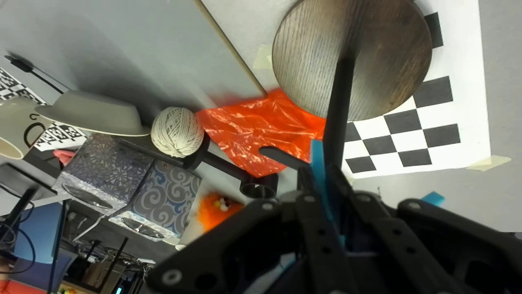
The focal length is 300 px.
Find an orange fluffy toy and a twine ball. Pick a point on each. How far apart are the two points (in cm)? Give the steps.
Orange fluffy toy: at (218, 207), depth ≈ 67.3 cm
Twine ball: at (176, 132), depth ≈ 44.0 cm
Offset across the image ≈ 16.0 cm
Depth offset = 67.3 - 44.0 = 23.3 cm
Total distance = √(offset across the image² + depth offset²) = √(16.0² + 23.3²) = 28.3 cm
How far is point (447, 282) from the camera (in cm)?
7.4
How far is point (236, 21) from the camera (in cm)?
34.2
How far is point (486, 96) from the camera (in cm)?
33.9
